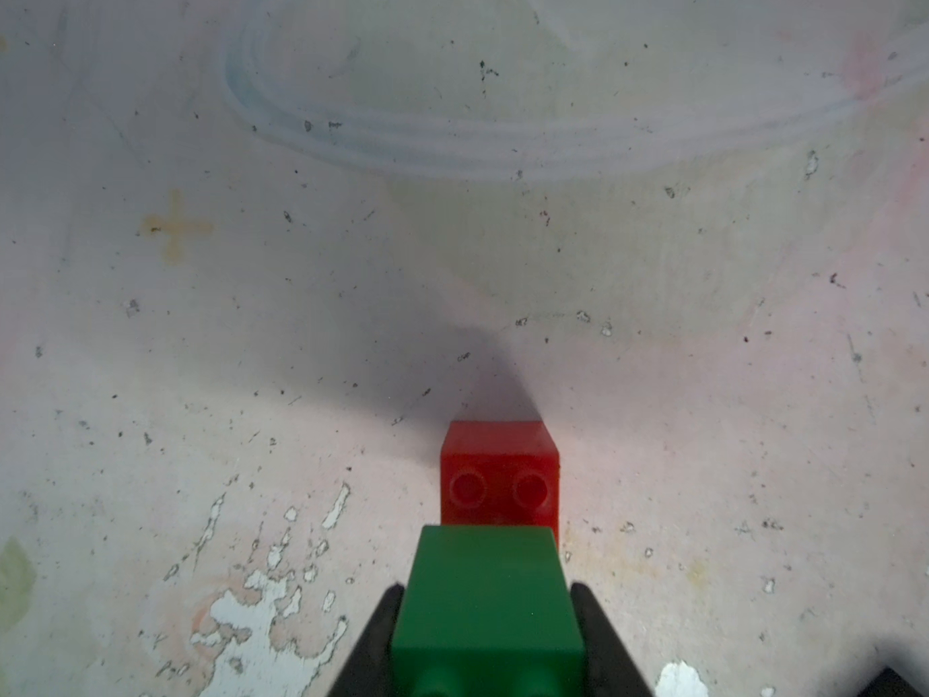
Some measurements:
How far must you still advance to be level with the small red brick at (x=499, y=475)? around 2.5 centimetres
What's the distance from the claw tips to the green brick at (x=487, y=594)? around 1.7 centimetres
